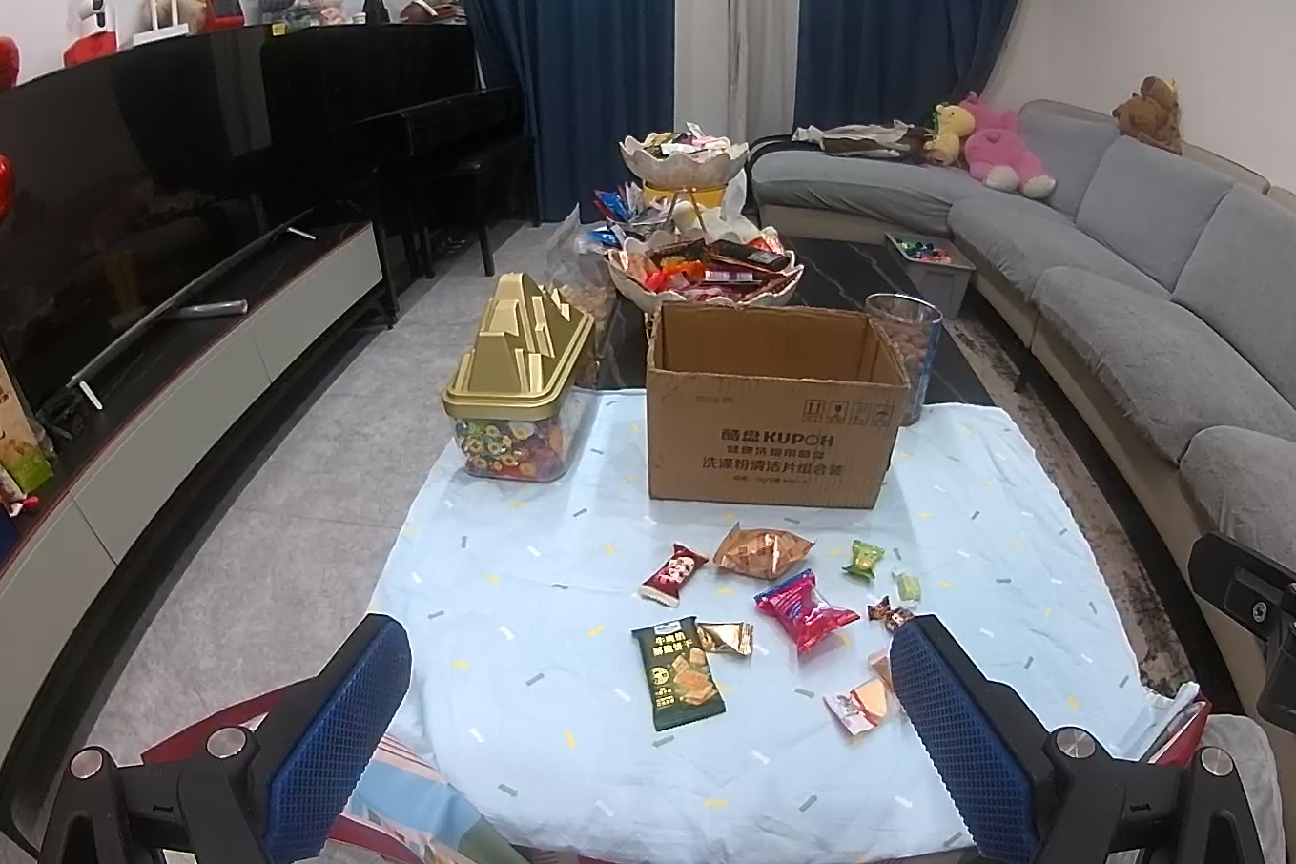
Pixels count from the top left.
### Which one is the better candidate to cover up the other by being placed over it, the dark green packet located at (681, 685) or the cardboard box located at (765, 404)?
the cardboard box

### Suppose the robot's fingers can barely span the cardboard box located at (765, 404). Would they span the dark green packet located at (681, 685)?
yes

